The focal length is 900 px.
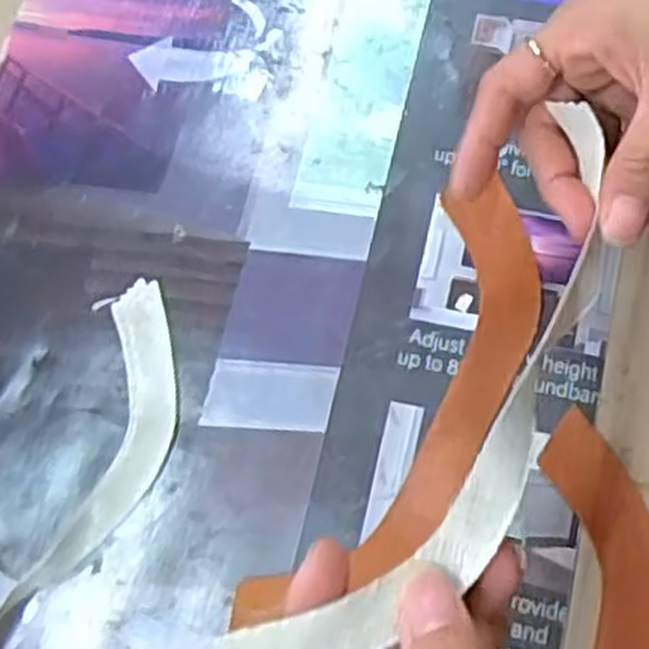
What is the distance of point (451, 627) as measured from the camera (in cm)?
22.7

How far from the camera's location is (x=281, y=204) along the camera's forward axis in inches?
15.25

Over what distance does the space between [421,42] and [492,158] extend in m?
0.12

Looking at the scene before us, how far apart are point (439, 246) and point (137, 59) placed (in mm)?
163

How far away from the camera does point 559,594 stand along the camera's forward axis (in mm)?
347

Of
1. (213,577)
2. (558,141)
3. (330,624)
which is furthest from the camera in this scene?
(213,577)

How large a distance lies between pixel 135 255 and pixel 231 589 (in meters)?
0.14

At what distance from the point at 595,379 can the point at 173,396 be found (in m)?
0.17

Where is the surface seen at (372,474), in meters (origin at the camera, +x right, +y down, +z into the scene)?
(0.020, 0.058, 0.366)

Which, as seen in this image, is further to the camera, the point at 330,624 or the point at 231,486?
the point at 231,486

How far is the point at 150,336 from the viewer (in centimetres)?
38.3

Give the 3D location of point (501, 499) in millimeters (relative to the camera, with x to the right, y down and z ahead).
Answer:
(48, 47, 245)

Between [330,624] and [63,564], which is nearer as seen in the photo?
[330,624]

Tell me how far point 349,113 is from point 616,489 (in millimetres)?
193

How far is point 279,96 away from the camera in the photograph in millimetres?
396

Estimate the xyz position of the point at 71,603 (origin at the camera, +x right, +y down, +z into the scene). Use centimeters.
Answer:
(-9.3, 10.2, 37.2)

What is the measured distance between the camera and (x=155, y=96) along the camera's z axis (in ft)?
1.33

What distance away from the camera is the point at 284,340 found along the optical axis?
0.38 meters

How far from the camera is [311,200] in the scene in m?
0.39

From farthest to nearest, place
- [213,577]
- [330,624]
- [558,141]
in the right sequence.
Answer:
[213,577] → [558,141] → [330,624]

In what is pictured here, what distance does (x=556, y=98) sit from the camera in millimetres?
306

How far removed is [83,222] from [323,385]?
0.410ft

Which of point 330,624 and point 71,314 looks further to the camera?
point 71,314
